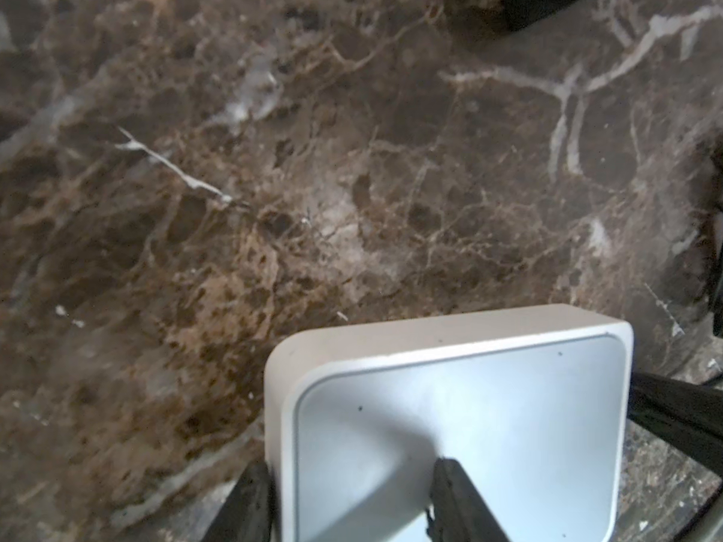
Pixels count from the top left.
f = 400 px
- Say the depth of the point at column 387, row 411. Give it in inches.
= 3.5
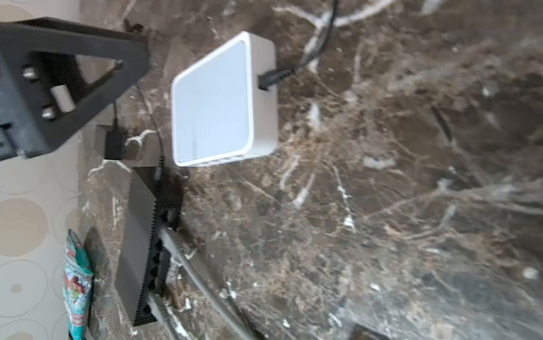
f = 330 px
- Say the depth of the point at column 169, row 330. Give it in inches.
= 11.5
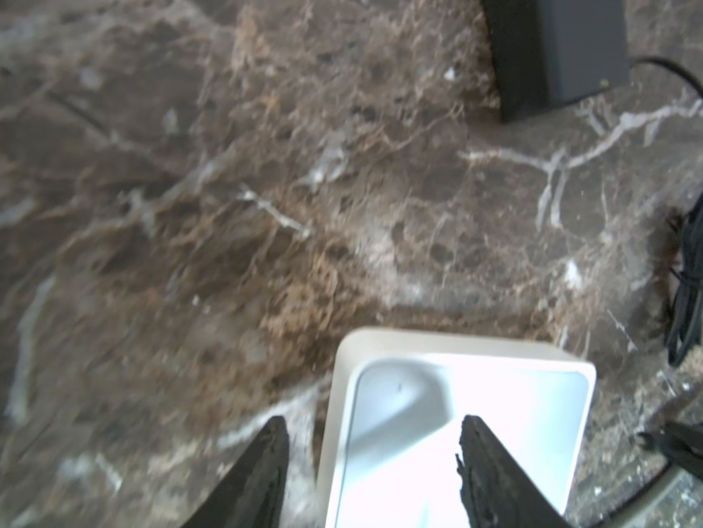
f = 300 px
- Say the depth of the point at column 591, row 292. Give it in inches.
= 5.3
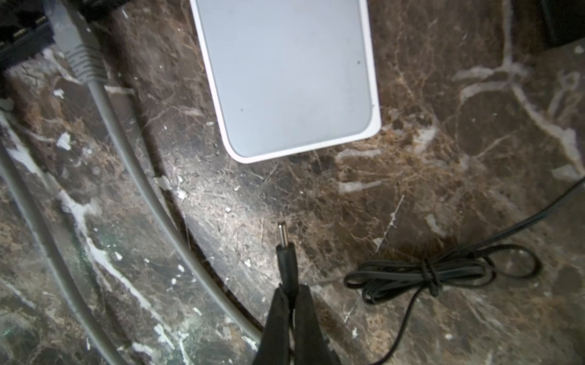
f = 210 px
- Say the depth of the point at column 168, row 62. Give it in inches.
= 4.3
